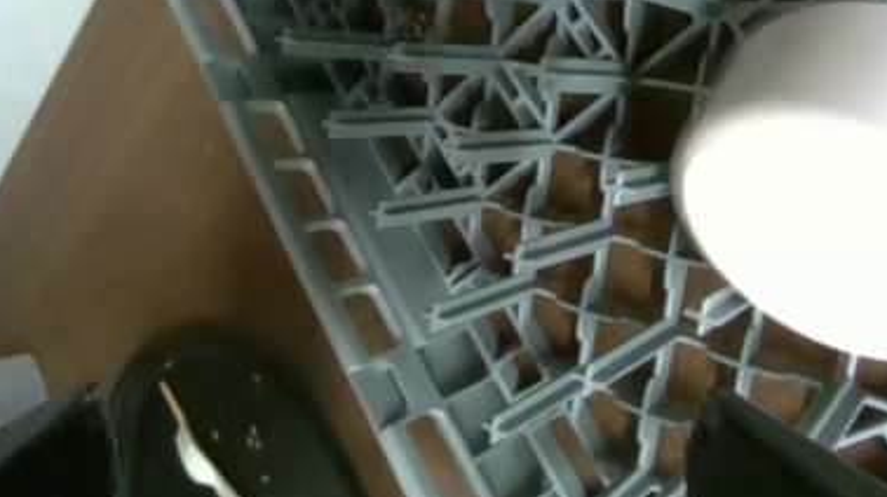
- Teleop check — nudging the hand 68 cm forward, would it still be short of the grey rack at (409, 116)? Return a boolean.
- False
- Quick one: lateral offset from the jaws to the grey rack at (409, 116)? Reply in plain English.
- Approximately 0.3 cm right.
